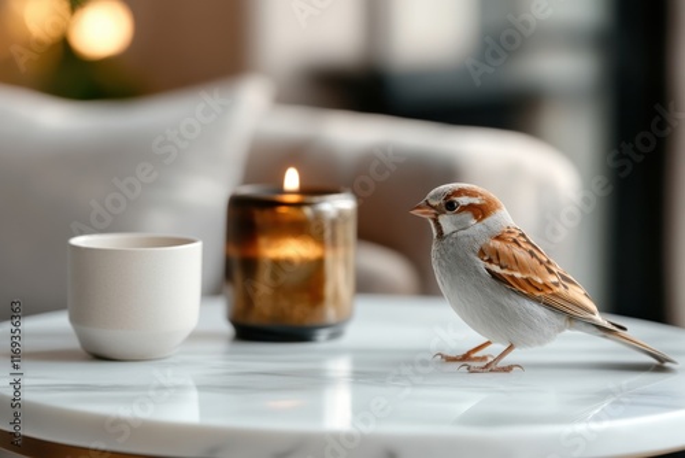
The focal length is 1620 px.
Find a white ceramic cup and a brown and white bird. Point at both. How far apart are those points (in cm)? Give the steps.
White ceramic cup: at (133, 292), depth ≈ 86.0 cm
Brown and white bird: at (507, 279), depth ≈ 80.2 cm
Difference across the image ≈ 19.3 cm
Depth difference = 86.0 − 80.2 = 5.8 cm
Total distance = √(difference across the image² + depth difference²) = √(19.3² + 5.8²) = 20.2 cm
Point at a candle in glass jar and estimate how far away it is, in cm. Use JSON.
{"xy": [291, 261], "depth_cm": 93.6}
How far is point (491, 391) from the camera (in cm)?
81.2
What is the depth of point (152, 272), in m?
0.860
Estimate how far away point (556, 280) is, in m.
0.814
